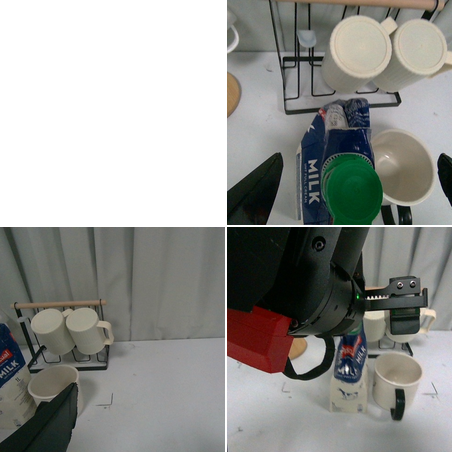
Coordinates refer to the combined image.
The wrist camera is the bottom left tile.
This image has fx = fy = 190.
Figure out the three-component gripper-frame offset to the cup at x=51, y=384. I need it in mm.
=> Estimate: 180 mm left, 211 mm down and 225 mm forward.
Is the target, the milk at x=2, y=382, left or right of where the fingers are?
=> Left, that's it.
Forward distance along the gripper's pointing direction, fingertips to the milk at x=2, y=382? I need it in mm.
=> Approximately 150 mm.
